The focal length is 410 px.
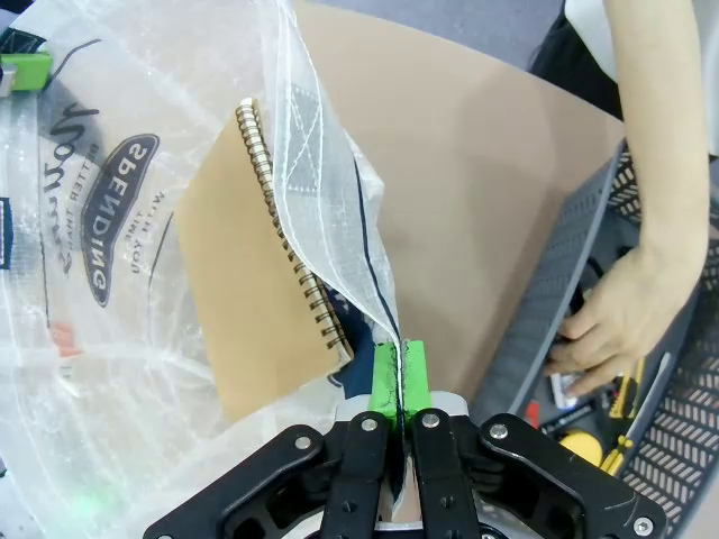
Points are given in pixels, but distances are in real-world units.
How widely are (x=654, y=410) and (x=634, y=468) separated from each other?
0.065 m

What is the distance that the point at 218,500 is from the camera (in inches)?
3.11

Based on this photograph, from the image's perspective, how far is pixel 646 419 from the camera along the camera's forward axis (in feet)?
1.106

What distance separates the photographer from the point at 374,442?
9.6cm

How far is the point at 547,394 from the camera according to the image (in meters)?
0.330

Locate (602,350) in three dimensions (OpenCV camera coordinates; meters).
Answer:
(0.171, 0.053, 0.257)

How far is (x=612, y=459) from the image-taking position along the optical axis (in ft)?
1.055

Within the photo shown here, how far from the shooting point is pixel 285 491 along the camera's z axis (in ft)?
0.298

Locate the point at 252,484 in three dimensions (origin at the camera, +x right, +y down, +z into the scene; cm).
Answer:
(-2.6, 4.8, 8.4)

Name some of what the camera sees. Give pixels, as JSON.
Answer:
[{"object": "basket", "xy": [538, 326]}, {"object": "notebook", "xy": [255, 294]}, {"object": "bag", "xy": [102, 168]}]

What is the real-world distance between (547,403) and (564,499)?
0.939 ft

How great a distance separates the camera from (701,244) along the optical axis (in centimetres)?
19.9

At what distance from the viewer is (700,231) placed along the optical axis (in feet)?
0.643
